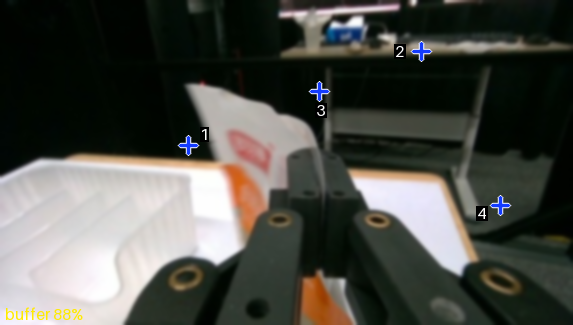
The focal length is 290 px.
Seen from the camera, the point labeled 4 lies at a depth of 1.4 m.
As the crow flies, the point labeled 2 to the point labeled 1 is 1.2 m.
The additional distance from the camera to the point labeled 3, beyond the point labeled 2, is 0.9 m.
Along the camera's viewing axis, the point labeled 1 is 1.6 m out.
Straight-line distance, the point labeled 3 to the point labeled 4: 1.2 m.
